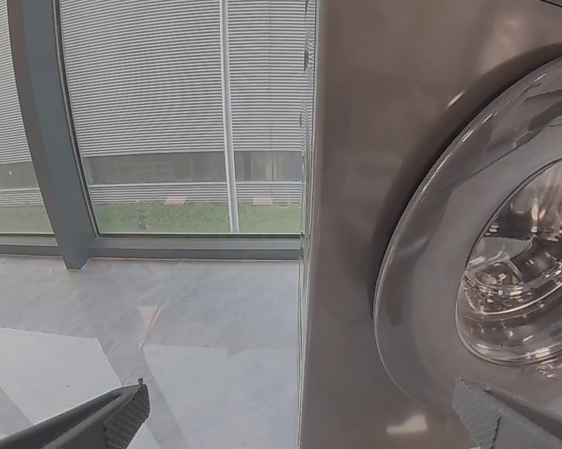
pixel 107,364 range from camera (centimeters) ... 72.3
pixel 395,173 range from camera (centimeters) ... 25.5
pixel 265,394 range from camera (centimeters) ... 66.8
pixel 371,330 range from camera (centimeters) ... 33.9
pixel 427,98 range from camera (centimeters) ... 22.5
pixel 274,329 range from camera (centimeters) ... 84.5
